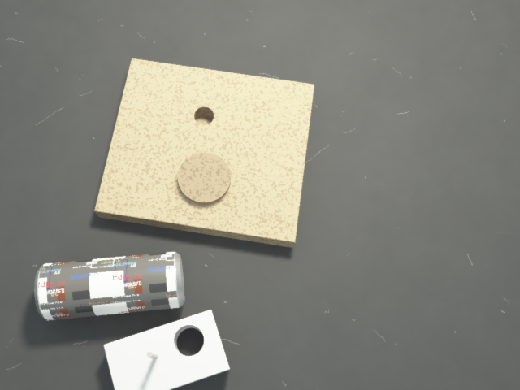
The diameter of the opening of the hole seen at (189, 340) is 2.8 cm.
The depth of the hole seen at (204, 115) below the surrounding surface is 2.0 cm.
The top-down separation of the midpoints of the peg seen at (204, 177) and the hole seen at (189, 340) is 16.0 cm.
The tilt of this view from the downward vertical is 19°.
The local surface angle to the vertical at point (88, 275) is 73°.
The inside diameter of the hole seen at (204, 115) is 2.2 cm.
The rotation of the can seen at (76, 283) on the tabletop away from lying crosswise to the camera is 7°.
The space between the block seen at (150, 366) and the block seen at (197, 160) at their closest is 7.9 cm.
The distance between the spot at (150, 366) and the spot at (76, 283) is 10.0 cm.
